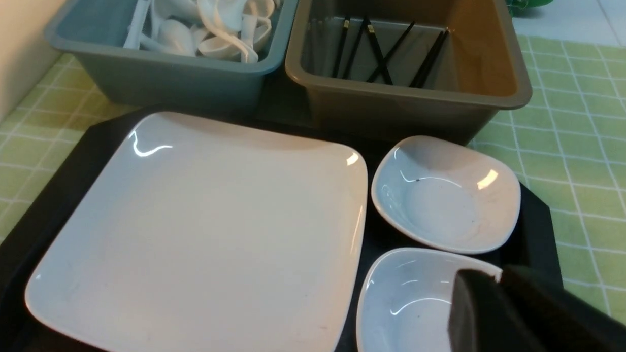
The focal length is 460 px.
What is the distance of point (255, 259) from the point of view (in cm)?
38.7

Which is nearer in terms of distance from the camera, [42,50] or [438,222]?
[438,222]

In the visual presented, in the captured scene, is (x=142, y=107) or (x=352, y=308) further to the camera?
(x=142, y=107)

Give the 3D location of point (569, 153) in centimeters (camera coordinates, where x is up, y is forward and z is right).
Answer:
(2.4, 49.2, 27.6)

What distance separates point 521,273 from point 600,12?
77.1cm

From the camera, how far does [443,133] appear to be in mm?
457

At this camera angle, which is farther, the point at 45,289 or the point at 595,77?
the point at 595,77

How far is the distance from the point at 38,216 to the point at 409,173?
1.056 ft

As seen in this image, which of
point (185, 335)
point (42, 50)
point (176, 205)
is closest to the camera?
point (185, 335)

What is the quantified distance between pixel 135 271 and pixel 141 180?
9.4 cm

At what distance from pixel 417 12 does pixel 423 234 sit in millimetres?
368

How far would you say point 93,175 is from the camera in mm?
422

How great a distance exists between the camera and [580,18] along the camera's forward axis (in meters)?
0.69

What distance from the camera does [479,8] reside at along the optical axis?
0.55 meters

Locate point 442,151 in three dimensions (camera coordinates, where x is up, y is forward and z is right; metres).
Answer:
(0.023, 0.443, 0.125)

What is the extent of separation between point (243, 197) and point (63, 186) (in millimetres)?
152

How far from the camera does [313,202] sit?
42.6cm

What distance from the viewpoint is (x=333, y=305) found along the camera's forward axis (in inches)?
14.12

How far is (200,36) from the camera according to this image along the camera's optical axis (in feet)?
1.79

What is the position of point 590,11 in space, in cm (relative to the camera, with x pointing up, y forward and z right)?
(25.4, 70.6, 42.8)

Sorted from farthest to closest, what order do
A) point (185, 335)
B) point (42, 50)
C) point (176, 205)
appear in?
point (42, 50) → point (176, 205) → point (185, 335)

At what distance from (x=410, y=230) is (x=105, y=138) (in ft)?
0.97

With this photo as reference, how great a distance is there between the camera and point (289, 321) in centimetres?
35.1
